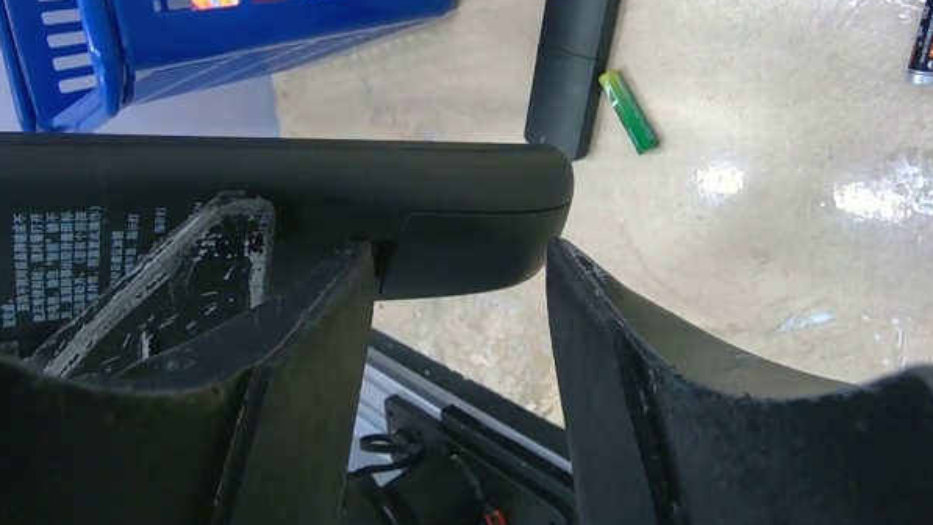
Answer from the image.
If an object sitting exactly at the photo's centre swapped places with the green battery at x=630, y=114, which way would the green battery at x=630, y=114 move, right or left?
left

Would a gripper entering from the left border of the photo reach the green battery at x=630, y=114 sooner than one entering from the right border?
no

